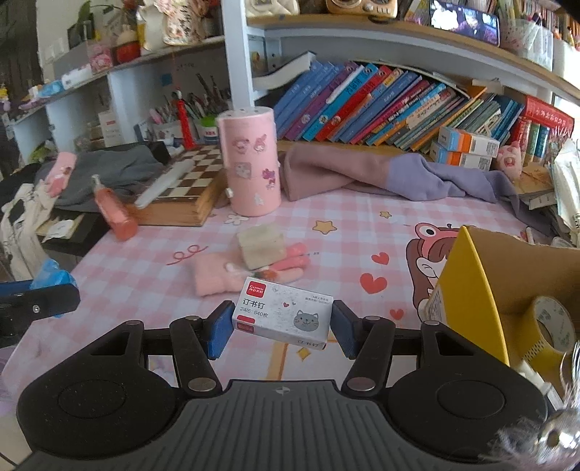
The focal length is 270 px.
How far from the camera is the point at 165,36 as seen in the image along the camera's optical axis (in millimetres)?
364

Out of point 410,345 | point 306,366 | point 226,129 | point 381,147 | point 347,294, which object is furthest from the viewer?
point 381,147

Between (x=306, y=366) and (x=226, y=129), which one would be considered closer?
(x=306, y=366)

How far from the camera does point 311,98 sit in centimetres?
52.3

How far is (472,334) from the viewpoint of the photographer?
14.7cm

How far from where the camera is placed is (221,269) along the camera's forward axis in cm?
31.2

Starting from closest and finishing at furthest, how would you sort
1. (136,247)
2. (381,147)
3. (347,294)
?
1. (347,294)
2. (136,247)
3. (381,147)

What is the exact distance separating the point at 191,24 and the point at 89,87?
0.700 metres

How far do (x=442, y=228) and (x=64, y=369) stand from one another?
462mm

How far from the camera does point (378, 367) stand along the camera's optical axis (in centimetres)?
6.1

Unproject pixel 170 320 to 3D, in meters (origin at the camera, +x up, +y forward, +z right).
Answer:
(-0.088, 0.278, -0.124)

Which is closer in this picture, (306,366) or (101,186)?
(306,366)

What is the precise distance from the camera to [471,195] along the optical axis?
1.459ft

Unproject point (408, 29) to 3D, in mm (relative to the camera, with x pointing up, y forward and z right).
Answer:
(378, 332, 227)

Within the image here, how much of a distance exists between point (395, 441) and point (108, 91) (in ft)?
3.913

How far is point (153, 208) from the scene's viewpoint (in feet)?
1.315

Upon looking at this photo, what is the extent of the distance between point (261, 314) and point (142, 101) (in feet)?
2.753

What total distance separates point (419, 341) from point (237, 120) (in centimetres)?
33.8

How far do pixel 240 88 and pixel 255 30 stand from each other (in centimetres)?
14.4

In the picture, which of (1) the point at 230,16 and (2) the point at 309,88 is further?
(2) the point at 309,88

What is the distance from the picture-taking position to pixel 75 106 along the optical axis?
73.0 cm

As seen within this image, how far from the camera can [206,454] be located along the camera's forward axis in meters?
0.036

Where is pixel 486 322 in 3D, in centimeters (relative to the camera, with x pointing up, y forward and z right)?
(-5.2, 13.2, 13.2)
